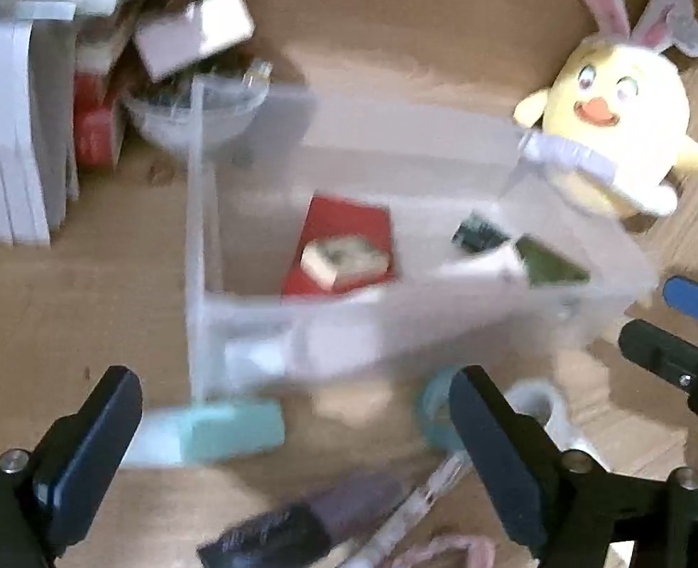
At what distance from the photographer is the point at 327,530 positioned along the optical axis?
143mm

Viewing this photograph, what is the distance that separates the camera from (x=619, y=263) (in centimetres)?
24.5

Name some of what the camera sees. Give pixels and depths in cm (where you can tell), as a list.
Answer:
- clear plastic bin (437, 320)
- pink cord (480, 560)
- mint eraser (219, 431): 16.7 cm
- red card (339, 249): 21.5 cm
- dark purple tube (289, 534): 13.7 cm
- white pen (366, 556): 15.0 cm

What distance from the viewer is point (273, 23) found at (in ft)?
0.993

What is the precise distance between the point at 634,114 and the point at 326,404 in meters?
0.346

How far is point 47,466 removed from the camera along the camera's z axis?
0.061m

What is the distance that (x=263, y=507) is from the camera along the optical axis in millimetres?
163

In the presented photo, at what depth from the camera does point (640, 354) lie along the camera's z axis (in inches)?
6.23

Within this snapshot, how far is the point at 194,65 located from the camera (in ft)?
0.822

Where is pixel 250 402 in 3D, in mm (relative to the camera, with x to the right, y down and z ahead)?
(-42, 52, 181)

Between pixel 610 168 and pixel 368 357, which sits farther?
pixel 610 168

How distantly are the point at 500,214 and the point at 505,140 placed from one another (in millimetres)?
65

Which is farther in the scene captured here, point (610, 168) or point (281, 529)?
point (610, 168)

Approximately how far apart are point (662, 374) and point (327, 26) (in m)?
0.337

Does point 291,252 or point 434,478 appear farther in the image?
point 291,252

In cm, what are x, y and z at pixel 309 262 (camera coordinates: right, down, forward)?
(-1.8, -1.0, 20.4)

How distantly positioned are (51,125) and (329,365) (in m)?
0.190

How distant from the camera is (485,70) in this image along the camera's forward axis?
386 mm
